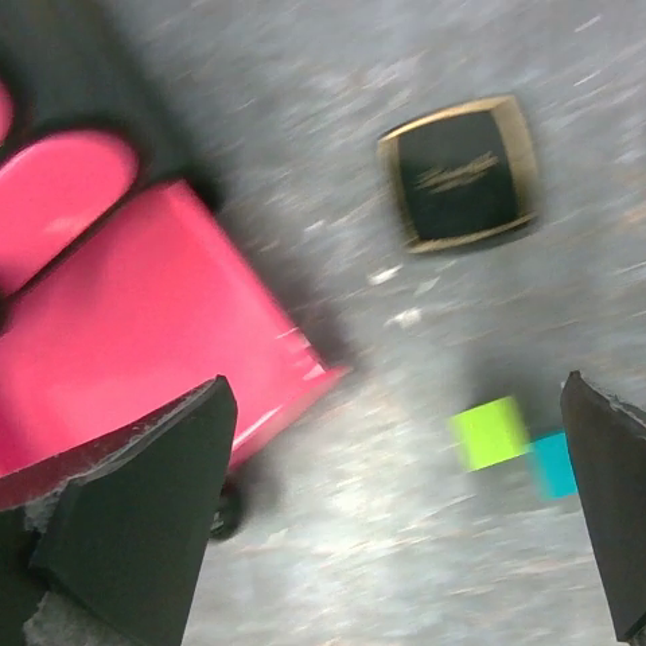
Horizontally, the teal block at pixel 553,466 falls on this side of the gripper in the photo: right
To sit at the horizontal centre of the frame, the compact should move left.
Horizontal move in the image needed to bring the teal block at pixel 553,466 to the pink drawer at pixel 124,337: left.
Shifting the green block at pixel 493,434 onto where the pink drawer at pixel 124,337 is means going, along the camera's axes, 19 centimeters left, 4 centimeters up and 7 centimeters forward.
Sliding the pink drawer at pixel 124,337 over to the compact would move it in the image in this vertical direction: up.
